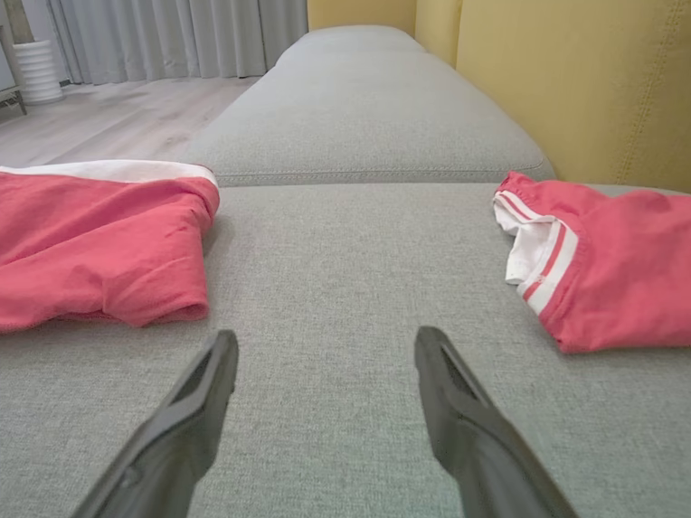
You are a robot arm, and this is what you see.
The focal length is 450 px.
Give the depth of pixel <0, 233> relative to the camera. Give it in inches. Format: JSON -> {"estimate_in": 10.1}
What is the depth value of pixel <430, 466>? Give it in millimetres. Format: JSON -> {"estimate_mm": 166}
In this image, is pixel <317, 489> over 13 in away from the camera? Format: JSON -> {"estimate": false}
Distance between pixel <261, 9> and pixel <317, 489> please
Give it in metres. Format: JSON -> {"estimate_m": 3.829}
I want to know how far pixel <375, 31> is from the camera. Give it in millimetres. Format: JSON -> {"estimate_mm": 2234}
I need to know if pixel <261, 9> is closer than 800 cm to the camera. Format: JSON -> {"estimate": true}
